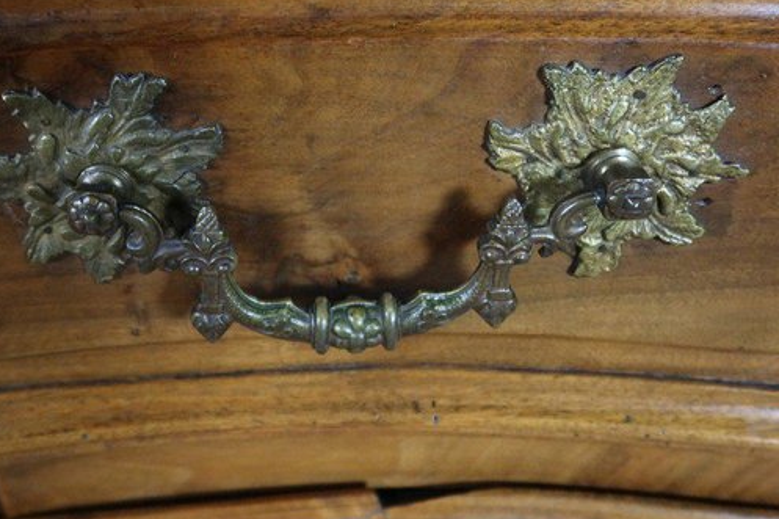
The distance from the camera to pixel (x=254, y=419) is 37.4 cm.
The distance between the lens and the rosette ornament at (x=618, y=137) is 31.2 cm.
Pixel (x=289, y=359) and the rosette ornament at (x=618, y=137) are 11.0 cm apart.
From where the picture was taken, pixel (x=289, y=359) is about 37.4 cm away.
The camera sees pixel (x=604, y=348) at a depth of 37.0 cm.
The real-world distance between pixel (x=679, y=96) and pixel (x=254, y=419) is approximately 13.9 cm.
